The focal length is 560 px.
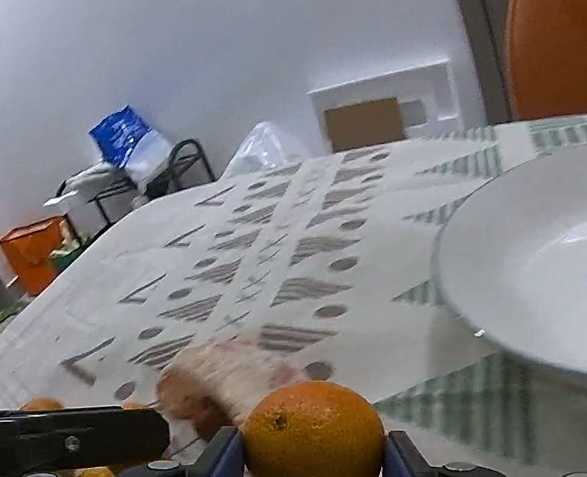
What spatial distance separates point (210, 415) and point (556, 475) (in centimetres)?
15.7

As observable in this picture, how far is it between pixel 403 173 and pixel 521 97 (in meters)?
0.244

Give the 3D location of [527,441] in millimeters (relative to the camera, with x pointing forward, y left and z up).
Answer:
(196, -91, -77)

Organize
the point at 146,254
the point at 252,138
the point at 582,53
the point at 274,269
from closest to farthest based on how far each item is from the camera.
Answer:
the point at 274,269
the point at 146,254
the point at 582,53
the point at 252,138

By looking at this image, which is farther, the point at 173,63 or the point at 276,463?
the point at 173,63

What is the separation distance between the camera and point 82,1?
1.867 m

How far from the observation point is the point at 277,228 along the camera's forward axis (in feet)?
1.472

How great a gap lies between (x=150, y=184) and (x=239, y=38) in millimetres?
621

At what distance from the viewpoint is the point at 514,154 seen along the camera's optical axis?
1.385 ft

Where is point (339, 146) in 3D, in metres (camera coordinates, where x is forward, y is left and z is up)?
(1.790, -0.145, 0.295)

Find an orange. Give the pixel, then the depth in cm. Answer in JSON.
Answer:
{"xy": [313, 446], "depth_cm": 11.7}

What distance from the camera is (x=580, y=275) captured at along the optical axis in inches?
10.39

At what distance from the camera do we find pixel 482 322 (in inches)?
8.70

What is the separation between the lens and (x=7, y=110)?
7.343ft

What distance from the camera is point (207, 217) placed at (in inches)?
21.10

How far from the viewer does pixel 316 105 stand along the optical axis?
177.3 cm

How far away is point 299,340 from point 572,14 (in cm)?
55.2

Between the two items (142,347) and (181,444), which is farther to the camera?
(142,347)
